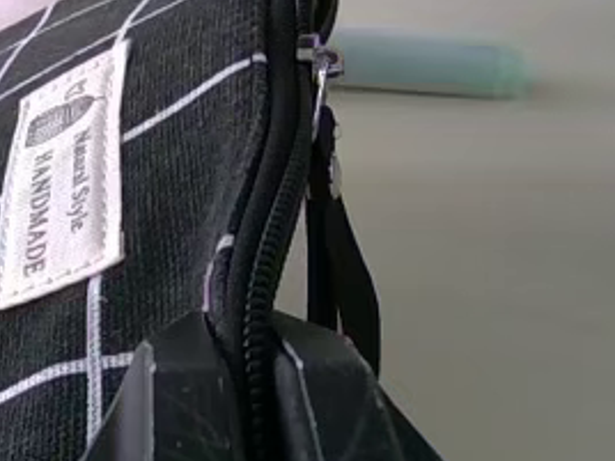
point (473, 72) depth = 11.5 inches.
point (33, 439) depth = 4.2 inches.
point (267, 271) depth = 4.0 inches.
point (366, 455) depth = 2.7 inches.
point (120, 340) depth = 4.3 inches.
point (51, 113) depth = 6.4 inches.
